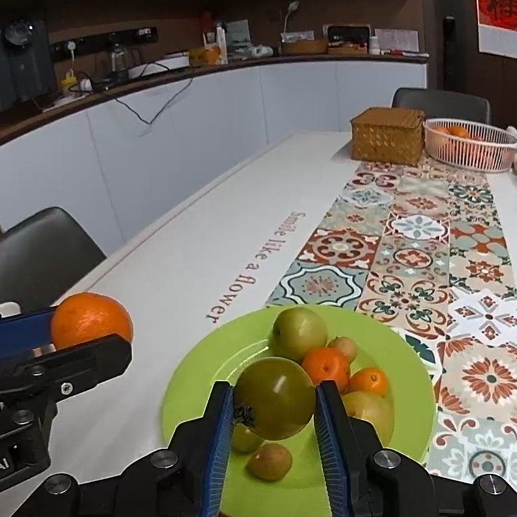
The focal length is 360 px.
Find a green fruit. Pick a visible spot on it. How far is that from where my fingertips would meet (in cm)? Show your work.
Where the fingertips would meet: pixel (277, 393), depth ≈ 12.9 cm
Green fruit: pixel (273, 394), depth ≈ 10.4 cm
Ahead = object depth - fingertip depth = 10.4 - 12.9 = -2.5 cm
Right of the fingertips ≈ -0.1 cm
Down from the fingertips ≈ -0.7 cm
Straight-line distance = √(ahead² + right² + down²) = √((-2.5)² + (-0.1)² + (-0.7)²) = 2.6 cm
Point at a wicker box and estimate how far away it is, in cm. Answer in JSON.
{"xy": [386, 134], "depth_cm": 71.0}
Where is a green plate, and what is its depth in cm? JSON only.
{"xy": [292, 502], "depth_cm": 20.9}
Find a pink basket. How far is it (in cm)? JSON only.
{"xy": [490, 147], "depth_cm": 63.9}
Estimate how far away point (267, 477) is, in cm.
22.4
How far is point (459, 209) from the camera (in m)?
0.544
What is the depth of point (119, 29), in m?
1.247
